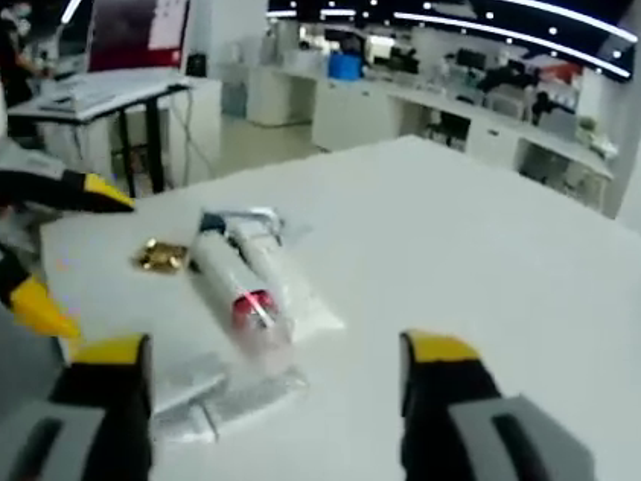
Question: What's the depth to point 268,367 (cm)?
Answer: Roughly 27.1 centimeters from the viewpoint.

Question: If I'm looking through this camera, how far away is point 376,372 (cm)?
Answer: Its depth is about 28.1 centimeters.

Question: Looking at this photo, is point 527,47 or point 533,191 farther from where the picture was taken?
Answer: point 527,47

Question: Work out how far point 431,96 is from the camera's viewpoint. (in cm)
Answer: Approximately 275.2 centimeters.

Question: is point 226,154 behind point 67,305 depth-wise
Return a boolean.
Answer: true

